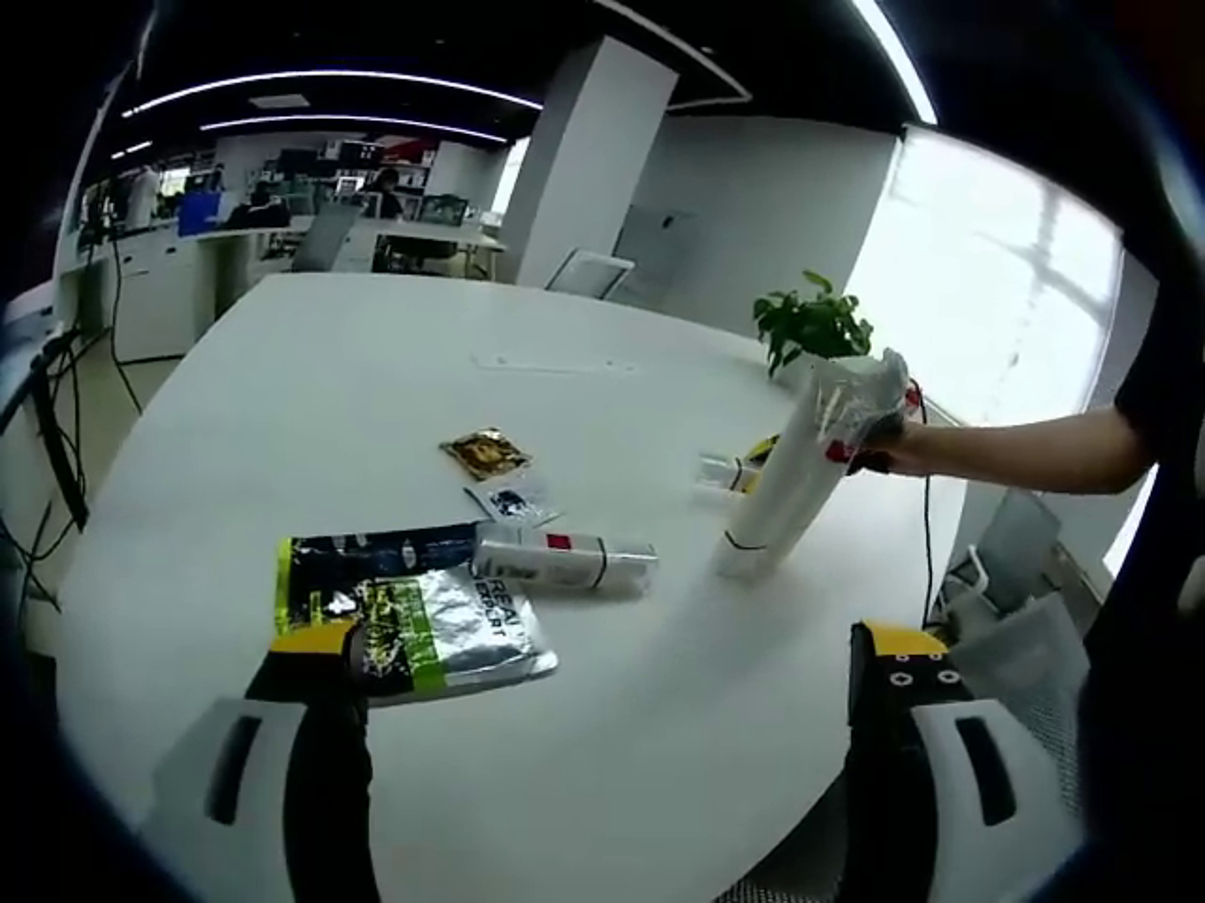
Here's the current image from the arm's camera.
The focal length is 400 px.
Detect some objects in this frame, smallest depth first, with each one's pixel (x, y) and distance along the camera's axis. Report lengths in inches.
- silver green foil pouch: [422, 623], 7.5 in
- clear plastic roll: [505, 552], 9.0 in
- white small packet: [518, 497], 12.5 in
- gold snack packet: [484, 454], 13.8 in
- clear plastic roll: [731, 473], 15.2 in
- green potted plant: [823, 326], 35.3 in
- white chair: [584, 271], 49.3 in
- gray mesh chair: [319, 251], 52.2 in

